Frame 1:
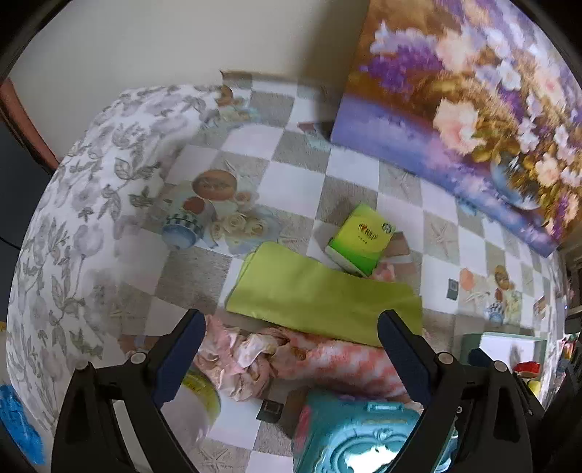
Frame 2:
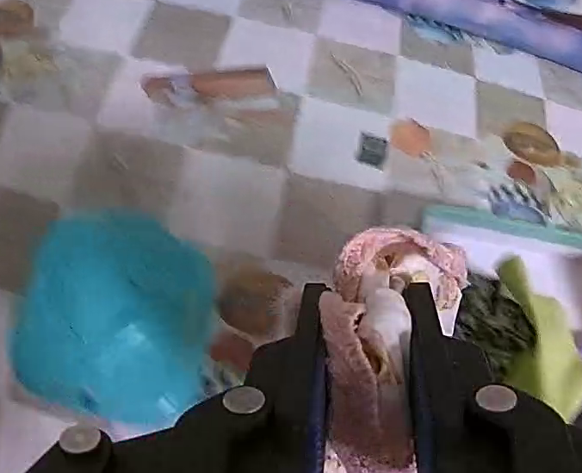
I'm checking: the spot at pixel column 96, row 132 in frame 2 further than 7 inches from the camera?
Yes

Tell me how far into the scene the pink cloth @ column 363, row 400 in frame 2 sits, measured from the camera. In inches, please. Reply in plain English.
I'd say 3.8 inches.

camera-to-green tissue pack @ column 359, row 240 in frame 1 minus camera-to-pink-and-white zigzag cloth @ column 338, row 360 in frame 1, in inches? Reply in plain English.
Approximately 2.2 inches.

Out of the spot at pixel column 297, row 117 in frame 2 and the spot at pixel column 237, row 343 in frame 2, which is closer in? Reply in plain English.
It looks like the spot at pixel column 237, row 343 in frame 2 is nearer.

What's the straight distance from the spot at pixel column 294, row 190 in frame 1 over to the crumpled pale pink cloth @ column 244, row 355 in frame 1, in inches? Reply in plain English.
Somewhere around 6.8 inches.

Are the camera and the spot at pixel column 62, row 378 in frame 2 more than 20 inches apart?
No

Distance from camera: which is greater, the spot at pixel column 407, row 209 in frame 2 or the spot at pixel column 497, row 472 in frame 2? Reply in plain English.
Looks like the spot at pixel column 407, row 209 in frame 2.

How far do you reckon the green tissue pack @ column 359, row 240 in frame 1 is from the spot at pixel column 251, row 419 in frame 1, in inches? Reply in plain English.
Straight line: 7.7 inches.

